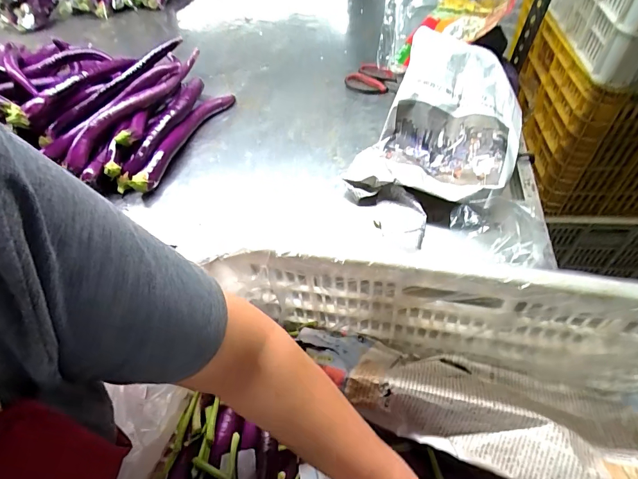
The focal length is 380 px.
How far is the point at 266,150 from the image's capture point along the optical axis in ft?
2.20

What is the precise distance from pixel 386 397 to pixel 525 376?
194 millimetres

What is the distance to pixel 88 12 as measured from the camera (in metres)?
1.11

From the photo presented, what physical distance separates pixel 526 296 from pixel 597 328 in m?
0.10

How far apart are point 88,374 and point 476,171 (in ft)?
1.63

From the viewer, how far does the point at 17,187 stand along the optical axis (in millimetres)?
149

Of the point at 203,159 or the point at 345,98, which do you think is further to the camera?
the point at 345,98

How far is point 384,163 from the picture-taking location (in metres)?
0.56

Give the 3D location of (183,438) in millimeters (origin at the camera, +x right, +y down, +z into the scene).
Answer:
(-147, 217, 410)

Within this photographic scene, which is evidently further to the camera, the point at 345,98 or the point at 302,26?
the point at 302,26

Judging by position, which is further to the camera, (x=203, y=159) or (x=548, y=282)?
(x=203, y=159)

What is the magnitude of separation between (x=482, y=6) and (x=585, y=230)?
0.63m

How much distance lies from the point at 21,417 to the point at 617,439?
1.734 ft

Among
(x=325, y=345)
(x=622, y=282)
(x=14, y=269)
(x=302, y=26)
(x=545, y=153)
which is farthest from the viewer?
(x=302, y=26)

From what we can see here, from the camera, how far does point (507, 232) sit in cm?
47.7

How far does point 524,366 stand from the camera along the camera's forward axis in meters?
0.47

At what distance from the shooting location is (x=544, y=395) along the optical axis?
1.502 ft

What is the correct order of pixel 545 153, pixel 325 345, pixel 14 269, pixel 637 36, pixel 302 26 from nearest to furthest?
pixel 14 269
pixel 325 345
pixel 637 36
pixel 545 153
pixel 302 26

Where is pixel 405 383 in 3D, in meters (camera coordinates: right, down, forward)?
(0.096, 0.158, 0.415)

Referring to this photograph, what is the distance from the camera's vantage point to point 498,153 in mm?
522

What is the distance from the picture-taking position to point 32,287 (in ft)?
0.49

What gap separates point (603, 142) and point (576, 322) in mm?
610

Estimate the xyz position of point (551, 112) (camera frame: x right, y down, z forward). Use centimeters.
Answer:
(55.9, -30.6, 90.9)
